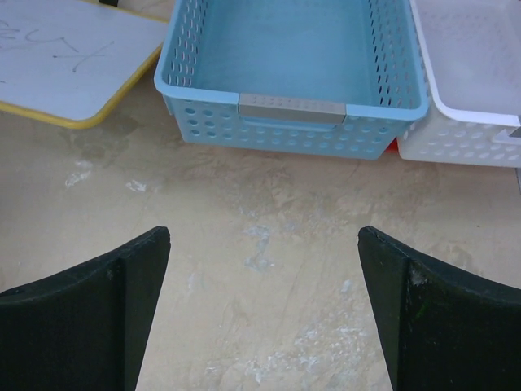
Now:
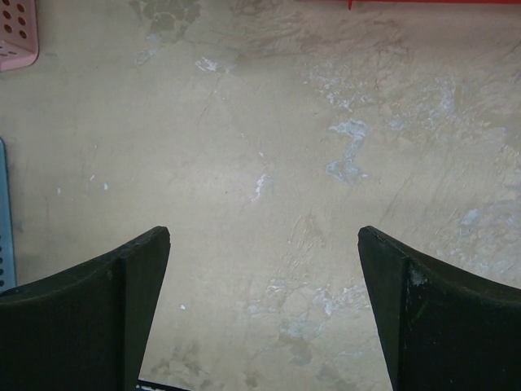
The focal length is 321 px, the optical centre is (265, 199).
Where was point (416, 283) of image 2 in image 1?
on the gripper
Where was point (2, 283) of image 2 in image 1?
out of view
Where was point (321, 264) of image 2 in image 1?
[248, 340]
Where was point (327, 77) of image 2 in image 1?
[237, 194]
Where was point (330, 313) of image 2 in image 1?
[260, 380]
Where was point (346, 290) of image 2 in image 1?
[270, 358]
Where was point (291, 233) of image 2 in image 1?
[220, 318]
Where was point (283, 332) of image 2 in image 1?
out of view
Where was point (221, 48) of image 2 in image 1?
[149, 173]
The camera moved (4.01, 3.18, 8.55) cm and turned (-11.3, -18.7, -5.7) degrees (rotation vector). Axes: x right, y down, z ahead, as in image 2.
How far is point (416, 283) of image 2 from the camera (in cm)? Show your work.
Same point in image 1: it moves with the camera, so can't triangulate
Depth by eye ≈ 9.3 cm
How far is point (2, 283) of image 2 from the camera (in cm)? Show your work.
Same point in image 1: out of view, so can't triangulate
Depth by eye ≈ 41.4 cm
